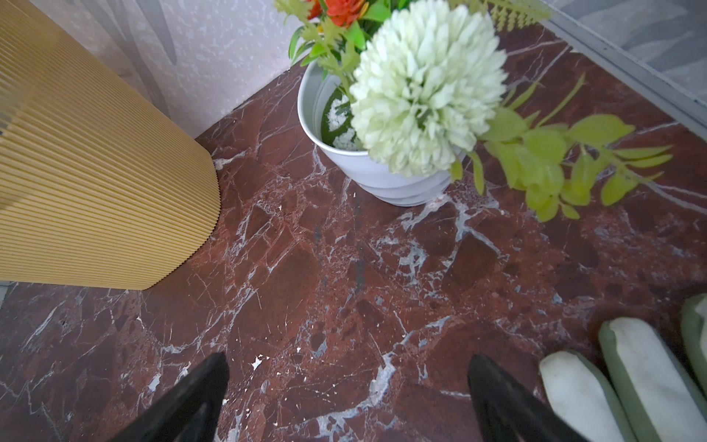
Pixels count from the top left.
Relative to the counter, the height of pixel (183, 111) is 3.1 cm.
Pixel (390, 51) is 16.5 cm above the counter.
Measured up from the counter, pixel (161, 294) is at 0.0 cm.
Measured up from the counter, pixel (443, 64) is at 16.1 cm.
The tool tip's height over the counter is 13.2 cm.
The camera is 22.9 cm above the counter.
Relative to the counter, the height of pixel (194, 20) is 10.7 cm.
